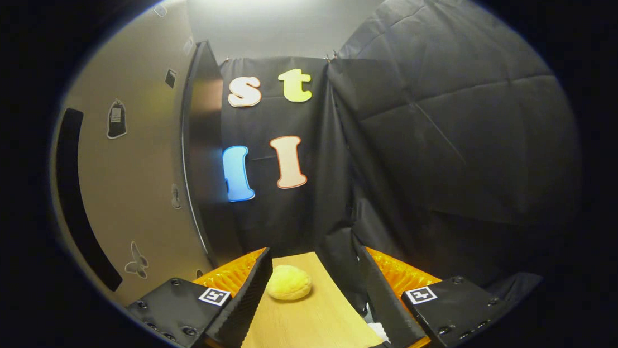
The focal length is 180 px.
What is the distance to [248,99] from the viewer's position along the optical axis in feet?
2.999

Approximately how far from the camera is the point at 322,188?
1.004 m

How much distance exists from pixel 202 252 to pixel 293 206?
67.7cm

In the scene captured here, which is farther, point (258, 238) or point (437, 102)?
point (258, 238)

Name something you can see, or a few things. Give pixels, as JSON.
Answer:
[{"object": "wooden table", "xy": [302, 333]}]

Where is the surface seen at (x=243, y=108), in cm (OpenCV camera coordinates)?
(-38.2, -42.9, 91.1)

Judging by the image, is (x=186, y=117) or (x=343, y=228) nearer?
(x=186, y=117)

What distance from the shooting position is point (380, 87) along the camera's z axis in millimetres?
560

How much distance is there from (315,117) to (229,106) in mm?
518

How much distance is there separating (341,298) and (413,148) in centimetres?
63.1

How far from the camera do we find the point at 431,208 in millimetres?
463

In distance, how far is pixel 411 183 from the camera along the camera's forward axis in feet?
1.768

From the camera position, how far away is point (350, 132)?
89.3cm

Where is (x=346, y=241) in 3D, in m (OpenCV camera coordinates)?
(0.225, 0.460, 0.978)

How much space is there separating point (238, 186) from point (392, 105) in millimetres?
808

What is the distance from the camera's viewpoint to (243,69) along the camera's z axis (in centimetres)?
91.6

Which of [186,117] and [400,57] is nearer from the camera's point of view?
[186,117]

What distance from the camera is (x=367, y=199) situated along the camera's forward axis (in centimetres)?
91.2
